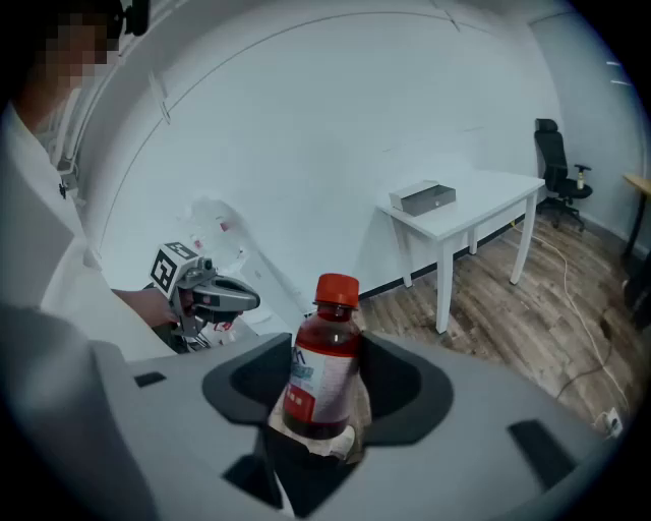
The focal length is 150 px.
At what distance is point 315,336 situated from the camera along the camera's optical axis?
0.320ft

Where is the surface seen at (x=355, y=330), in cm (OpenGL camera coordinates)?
(2.2, -5.2, -10.5)

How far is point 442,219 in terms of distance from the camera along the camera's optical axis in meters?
0.49

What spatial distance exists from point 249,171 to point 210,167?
0.30m

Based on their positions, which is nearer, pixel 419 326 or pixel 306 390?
pixel 306 390

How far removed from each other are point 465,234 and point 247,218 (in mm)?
1745

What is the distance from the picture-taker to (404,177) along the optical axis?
0.87 metres

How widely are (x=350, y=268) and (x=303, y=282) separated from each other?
1.270 ft

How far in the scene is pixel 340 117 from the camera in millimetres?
707

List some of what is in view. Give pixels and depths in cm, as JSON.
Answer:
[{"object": "small bottle", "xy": [323, 371], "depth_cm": 8.8}]

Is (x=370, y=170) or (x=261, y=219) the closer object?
(x=370, y=170)

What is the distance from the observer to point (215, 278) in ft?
0.81

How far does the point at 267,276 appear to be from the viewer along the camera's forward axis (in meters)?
1.06

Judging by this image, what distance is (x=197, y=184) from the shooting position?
32.78 inches

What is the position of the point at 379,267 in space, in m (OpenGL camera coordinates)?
(0.427, -0.064, -1.164)

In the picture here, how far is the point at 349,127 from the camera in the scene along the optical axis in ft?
2.42

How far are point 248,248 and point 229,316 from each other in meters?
0.91

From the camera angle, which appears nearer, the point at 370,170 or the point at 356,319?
the point at 370,170
